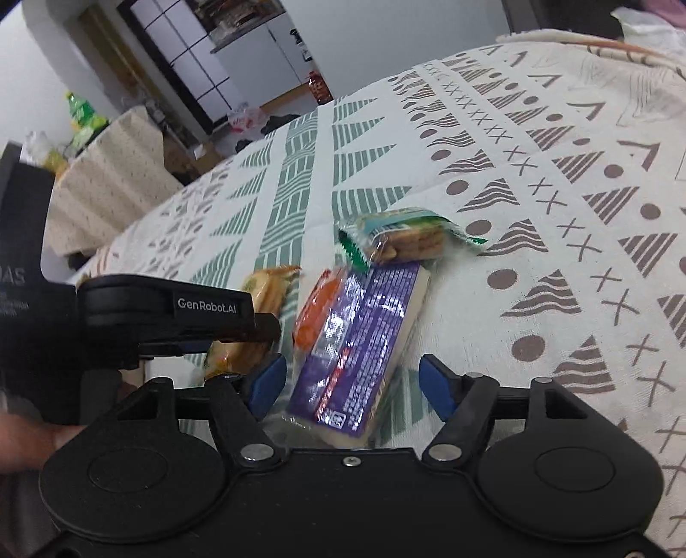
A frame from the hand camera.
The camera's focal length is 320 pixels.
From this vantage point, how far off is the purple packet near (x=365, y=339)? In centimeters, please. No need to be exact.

around 15 cm

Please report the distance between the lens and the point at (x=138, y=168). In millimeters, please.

around 743 mm

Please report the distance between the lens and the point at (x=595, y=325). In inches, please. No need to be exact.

around 5 in

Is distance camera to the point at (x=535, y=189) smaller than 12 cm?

nope

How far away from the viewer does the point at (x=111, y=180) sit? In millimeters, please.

around 675 mm

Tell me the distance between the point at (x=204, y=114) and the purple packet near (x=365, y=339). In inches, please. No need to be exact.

around 135 in

